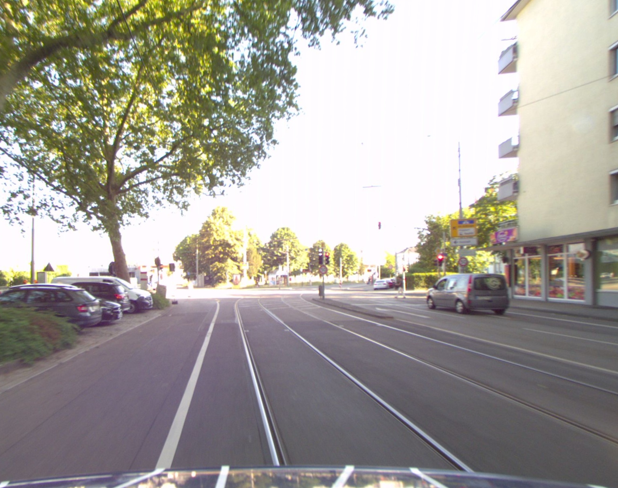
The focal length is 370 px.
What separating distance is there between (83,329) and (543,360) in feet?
37.1

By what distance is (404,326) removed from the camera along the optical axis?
47.0 ft

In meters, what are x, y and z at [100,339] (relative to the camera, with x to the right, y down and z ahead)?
(-6.26, 2.83, 9.69)

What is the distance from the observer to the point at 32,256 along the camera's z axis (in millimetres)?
23875

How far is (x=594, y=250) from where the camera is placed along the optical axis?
67.6ft

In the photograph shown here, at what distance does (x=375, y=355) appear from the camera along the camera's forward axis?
8737 millimetres

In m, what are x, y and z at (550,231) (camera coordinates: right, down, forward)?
(12.22, -0.48, 23.33)

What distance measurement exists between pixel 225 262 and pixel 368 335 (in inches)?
2277

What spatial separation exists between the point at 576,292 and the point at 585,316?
3427 millimetres

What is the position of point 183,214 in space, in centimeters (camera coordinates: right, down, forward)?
(-1025, -236, 2818)

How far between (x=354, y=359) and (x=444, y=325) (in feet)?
26.2

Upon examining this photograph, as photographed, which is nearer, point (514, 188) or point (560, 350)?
point (560, 350)

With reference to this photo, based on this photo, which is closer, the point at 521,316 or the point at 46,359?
the point at 46,359

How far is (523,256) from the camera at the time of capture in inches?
931

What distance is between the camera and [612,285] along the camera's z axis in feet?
66.8

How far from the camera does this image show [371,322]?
1474cm

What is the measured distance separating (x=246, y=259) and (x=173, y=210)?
138ft

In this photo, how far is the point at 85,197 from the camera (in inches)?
683

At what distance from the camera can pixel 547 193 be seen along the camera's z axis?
937 inches

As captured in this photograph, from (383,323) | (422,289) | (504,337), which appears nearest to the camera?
(504,337)

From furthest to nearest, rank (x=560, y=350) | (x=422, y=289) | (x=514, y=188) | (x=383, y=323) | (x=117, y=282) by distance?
(x=422, y=289) → (x=514, y=188) → (x=117, y=282) → (x=383, y=323) → (x=560, y=350)

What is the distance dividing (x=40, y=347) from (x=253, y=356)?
461cm

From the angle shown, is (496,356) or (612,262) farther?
(612,262)
